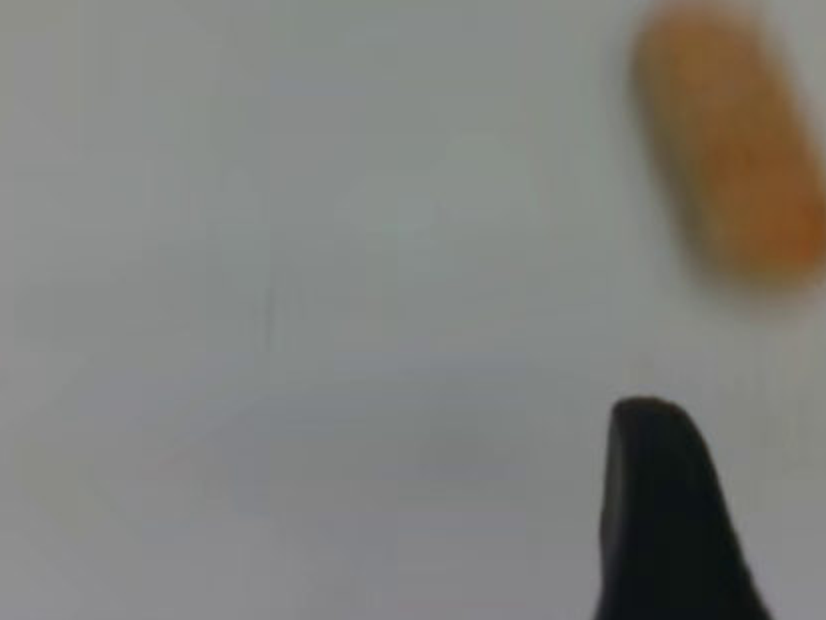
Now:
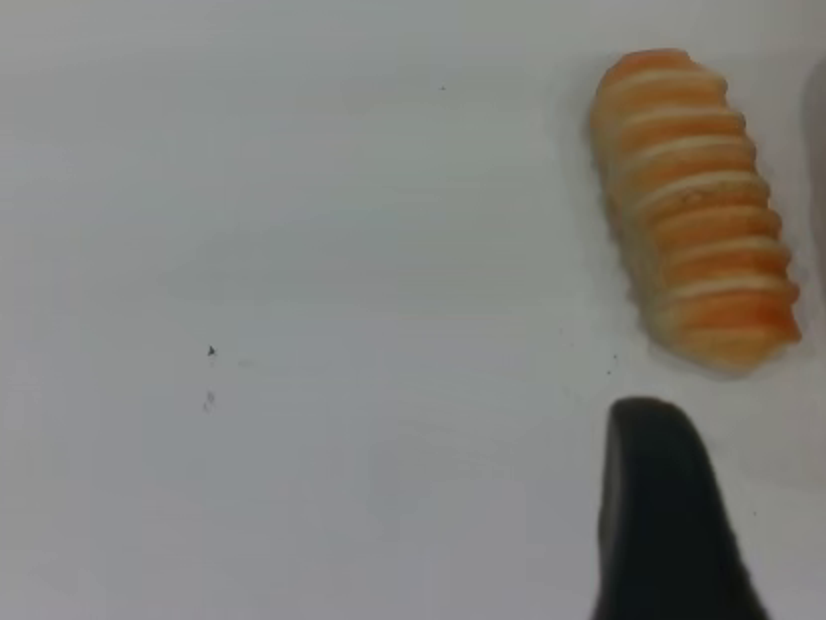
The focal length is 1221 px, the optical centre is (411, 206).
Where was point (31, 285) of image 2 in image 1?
[98, 246]
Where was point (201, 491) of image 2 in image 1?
[259, 424]
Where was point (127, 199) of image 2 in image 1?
[188, 170]
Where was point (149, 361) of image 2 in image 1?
[209, 310]
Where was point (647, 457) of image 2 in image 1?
on the gripper
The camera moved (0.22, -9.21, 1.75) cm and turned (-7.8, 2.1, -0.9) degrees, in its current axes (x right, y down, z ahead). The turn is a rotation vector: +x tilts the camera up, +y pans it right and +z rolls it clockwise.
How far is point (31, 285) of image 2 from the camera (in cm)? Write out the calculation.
Match in image 1: (98, 246)
Lens distortion: small
With the camera's turn undone = (98, 246) rotated by (7.8, -2.1, 0.9) degrees = (49, 73)
Shift in y = 73 - 285 = -212 px
Pixels from centre = 73 - 206 = -133 px
Depth = (focal length * move down - pixels from centre * move ahead) / shift = (1221 * (-9.21) - (-133) * 1.75) / (-212) = (-11245.41 - (-232.75)) / (-212) = -11012.66 / (-212) = 51.9 cm
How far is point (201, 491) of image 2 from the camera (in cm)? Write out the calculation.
Match in image 1: (259, 424)
Lens distortion: small
With the camera's turn undone = (259, 424) rotated by (7.8, -2.1, 0.9) degrees = (214, 253)
Shift in y = 253 - 491 = -238 px
Pixels from centre = 253 - 206 = 47 px
Depth = (focal length * move down - pixels from centre * move ahead) / shift = (1221 * (-9.21) - 47 * 1.75) / (-238) = (-11245.41 - 82.25) / (-238) = -11327.66 / (-238) = 47.6 cm
